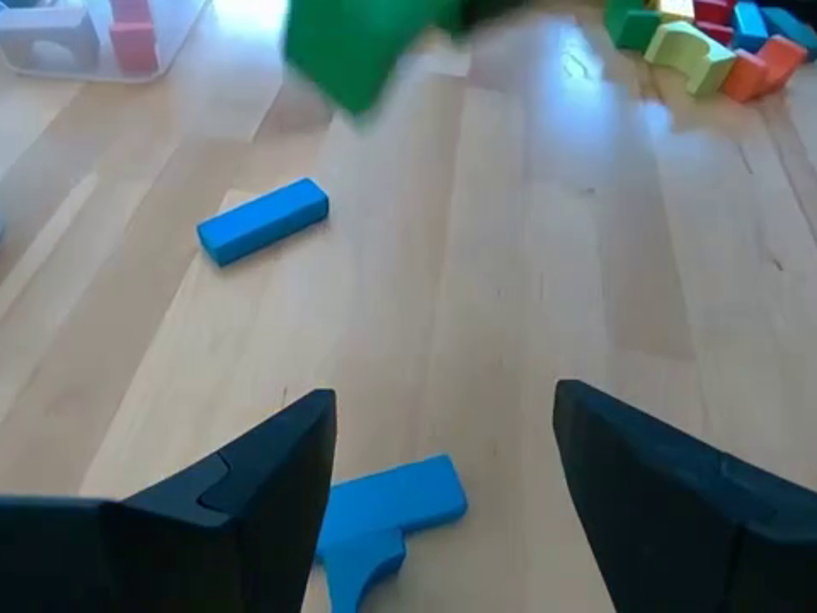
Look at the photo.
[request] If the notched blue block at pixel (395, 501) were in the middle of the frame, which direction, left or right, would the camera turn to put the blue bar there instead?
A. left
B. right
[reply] A. left
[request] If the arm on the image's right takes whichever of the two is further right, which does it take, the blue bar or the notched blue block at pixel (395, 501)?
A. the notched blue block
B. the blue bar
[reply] A. the notched blue block
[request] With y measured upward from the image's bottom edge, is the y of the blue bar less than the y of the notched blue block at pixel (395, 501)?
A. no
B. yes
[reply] A. no
